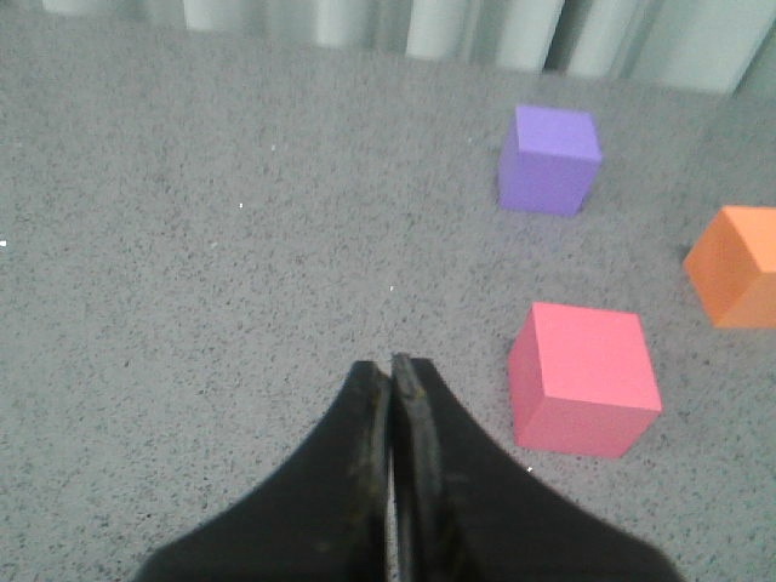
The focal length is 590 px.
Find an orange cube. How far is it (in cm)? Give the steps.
Position in the image: (731, 261)
Edges: (729, 206), (729, 326)
Size in pixels = 326 - 206 = 120 px
Real size ~ 8.2 cm
Distance = focal length * real size / size in pixels = 590 * 8.2 / 120 = 40.3 cm
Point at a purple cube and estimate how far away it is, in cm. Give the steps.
Position in the image: (551, 154)
Edges: (544, 213), (555, 109)
Size in pixels = sqrt((555 - 544)**2 + (213 - 109)**2) = 105 px
Real size ~ 8.1 cm
Distance = focal length * real size / size in pixels = 590 * 8.1 / 105 = 45.5 cm
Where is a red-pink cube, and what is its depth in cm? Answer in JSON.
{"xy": [583, 387], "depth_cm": 30.2}
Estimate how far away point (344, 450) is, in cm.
8.3
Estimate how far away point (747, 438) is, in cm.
36.1
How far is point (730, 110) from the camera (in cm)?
61.2
